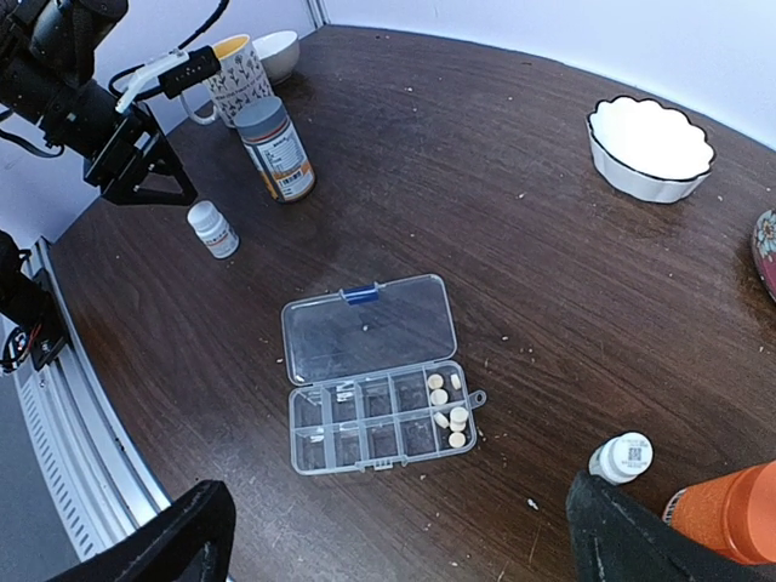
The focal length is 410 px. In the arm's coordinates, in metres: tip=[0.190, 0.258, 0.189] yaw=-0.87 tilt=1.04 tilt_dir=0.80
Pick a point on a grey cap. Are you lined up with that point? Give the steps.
Grey cap: at (264, 114)
Where the gripper would land if lowered vertically: (450, 526)
Gap right in the image ≈ -0.132 m
Gap up in the image ≈ 0.326 m
Image right, in the arm's axes = (cos(yaw), sin(yaw)) = (cos(-0.87), sin(-0.87)) = (0.645, -0.764)
Image up, in the arm's axes = (-sin(yaw), cos(yaw)) = (0.764, 0.645)
Move = gap right × image right + gap up × image up = -0.132 × (0.645, -0.764) + 0.326 × (0.764, 0.645) = (0.164, 0.311) m
Target = tip + move = (0.190, 0.258) + (0.164, 0.311) = (0.354, 0.569) m
Distance to move = √(0.164² + 0.311²) = 0.352 m
Lined up (within 0.02 m)? 0.352 ≥ 0.02, so no
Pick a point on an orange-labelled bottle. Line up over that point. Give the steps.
Orange-labelled bottle: at (705, 520)
Where the gripper would land if lowered vertically: (450, 526)
Gap right in the image ≈ 0.144 m
Gap up in the image ≈ -0.026 m
Image right, in the arm's axes = (cos(yaw), sin(yaw)) = (cos(-0.87), sin(-0.87)) = (0.645, -0.764)
Image up, in the arm's axes = (-sin(yaw), cos(yaw)) = (0.764, 0.645)
Move = gap right × image right + gap up × image up = 0.144 × (0.645, -0.764) + (-0.026) × (0.764, 0.645) = (0.073, -0.127) m
Target = tip + move = (0.190, 0.258) + (0.073, -0.127) = (0.263, 0.131) m
Distance to move = √(0.073² + (-0.127)²) = 0.146 m
Lined up before the move (within 0.02 m)? 0.146 ≥ 0.02, so no
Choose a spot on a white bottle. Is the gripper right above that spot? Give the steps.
White bottle: at (209, 223)
Where the gripper would land if lowered vertically: (450, 526)
Gap right in the image ≈ -0.206 m
Gap up in the image ≈ 0.259 m
Image right, in the arm's axes = (cos(yaw), sin(yaw)) = (cos(-0.87), sin(-0.87)) = (0.645, -0.764)
Image up, in the arm's axes = (-sin(yaw), cos(yaw)) = (0.764, 0.645)
Move = gap right × image right + gap up × image up = -0.206 × (0.645, -0.764) + 0.259 × (0.764, 0.645) = (0.065, 0.324) m
Target = tip + move = (0.190, 0.258) + (0.065, 0.324) = (0.255, 0.582) m
Distance to move = √(0.065² + 0.324²) = 0.330 m
Lined up (within 0.02 m)? 0.330 ≥ 0.02, so no
